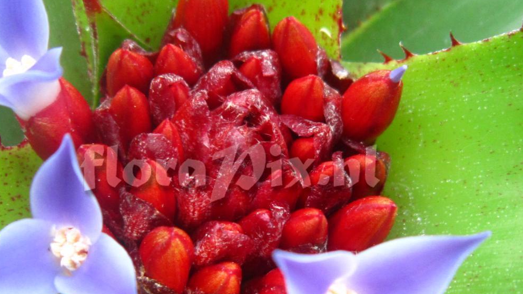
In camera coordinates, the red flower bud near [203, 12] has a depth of 115 mm.
